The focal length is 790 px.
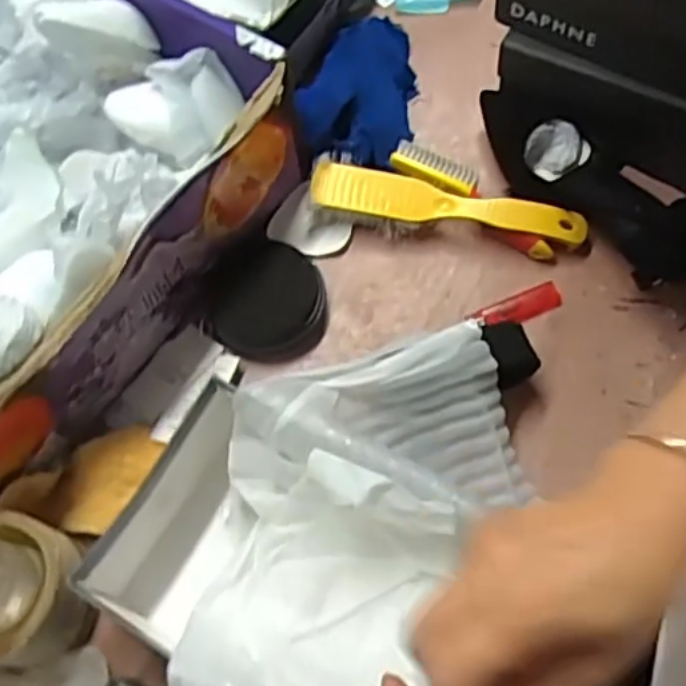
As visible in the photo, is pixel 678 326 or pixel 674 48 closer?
pixel 674 48

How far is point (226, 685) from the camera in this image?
45.9cm

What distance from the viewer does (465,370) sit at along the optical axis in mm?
547

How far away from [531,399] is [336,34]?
15.15 inches

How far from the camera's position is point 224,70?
23.77 inches

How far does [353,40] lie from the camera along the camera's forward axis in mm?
685

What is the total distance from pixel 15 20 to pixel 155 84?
124mm

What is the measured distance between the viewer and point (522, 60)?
62.0 centimetres

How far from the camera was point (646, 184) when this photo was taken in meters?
0.610

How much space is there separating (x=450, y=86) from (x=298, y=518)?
42.4cm

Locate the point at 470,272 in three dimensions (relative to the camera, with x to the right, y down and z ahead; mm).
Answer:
(106, -59, 649)

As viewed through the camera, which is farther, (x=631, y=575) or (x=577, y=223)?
(x=577, y=223)

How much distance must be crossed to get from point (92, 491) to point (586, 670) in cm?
39.7

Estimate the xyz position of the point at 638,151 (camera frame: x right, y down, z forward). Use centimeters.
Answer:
(24.6, -15.9, 63.8)

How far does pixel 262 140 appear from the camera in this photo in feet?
1.963

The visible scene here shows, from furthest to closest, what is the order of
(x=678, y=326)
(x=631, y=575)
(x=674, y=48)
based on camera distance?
(x=678, y=326)
(x=674, y=48)
(x=631, y=575)

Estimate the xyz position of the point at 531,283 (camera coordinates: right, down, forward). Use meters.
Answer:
(0.155, -0.049, 0.639)

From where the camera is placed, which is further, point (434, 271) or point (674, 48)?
point (434, 271)

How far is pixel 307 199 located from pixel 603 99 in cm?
25.3

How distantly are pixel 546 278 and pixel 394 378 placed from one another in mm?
178

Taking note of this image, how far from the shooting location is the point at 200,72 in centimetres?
60.2

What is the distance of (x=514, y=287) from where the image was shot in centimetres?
64.3

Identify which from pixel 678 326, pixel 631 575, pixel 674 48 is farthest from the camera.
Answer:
pixel 678 326
